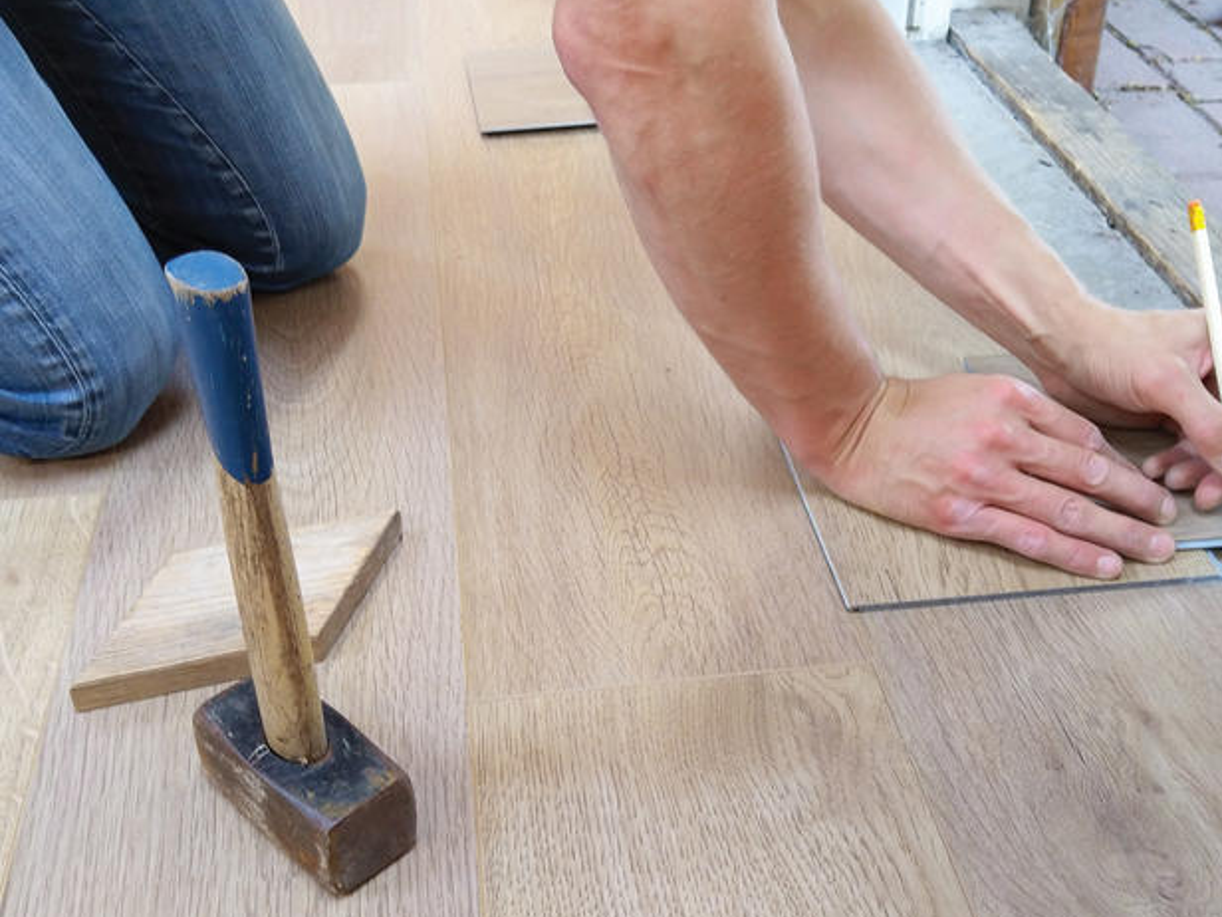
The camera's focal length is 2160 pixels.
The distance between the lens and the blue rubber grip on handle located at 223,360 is 33.3 inches.
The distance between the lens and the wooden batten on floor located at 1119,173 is 59.3 inches.
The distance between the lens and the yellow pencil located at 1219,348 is 45.3 inches.
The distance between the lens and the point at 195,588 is 43.0 inches.
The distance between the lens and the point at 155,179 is 53.1 inches.
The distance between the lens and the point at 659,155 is 39.4 inches.
